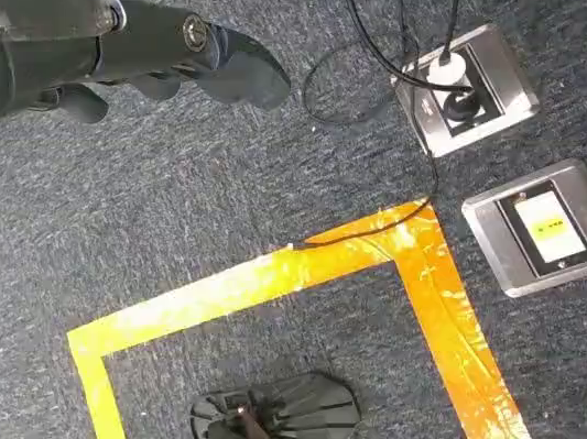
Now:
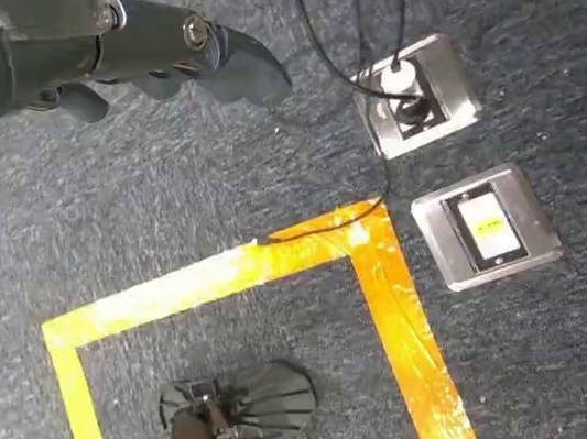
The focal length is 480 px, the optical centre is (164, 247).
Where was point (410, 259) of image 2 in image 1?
[461, 263]
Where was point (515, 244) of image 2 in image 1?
[581, 247]
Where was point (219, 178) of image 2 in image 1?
[253, 181]
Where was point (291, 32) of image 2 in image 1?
[328, 27]
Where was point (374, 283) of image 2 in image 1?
[422, 289]
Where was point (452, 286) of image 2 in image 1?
[508, 292]
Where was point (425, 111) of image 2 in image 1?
[476, 106]
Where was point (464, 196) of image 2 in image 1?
[521, 195]
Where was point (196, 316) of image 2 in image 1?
[229, 324]
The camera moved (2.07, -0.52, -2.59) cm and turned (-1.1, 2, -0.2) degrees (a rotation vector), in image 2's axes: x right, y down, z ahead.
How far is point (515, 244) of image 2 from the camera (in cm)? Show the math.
Same point in image 1: (581, 247)
Lens distortion: small
Corrected for the turn = (581, 247) rotated by (1.1, -2, 0.2) degrees = (553, 239)
Parallax in x = 553 - 515 = 38 px
Pixels from centre = 553 - 164 = 389 px
Depth = (focal length * move right - pixels from centre * move ahead) / parallax = (480 * 2.07 - 389 * (-2.59)) / 38 = (993.6 - (-1007.51)) / 38 = 2001.11 / 38 = 52.7 cm
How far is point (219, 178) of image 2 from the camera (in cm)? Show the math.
Same point in image 1: (253, 181)
Lens distortion: small
Corrected for the turn = (253, 181) rotated by (1.1, -2, 0.2) degrees = (236, 172)
Parallax in x = 236 - 219 = 17 px
Pixels from centre = 236 - 164 = 72 px
Depth = (focal length * move right - pixels from centre * move ahead) / parallax = (480 * 2.07 - 72 * (-2.59)) / 17 = (993.6 - (-186.48)) / 17 = 1180.08 / 17 = 69.4 cm
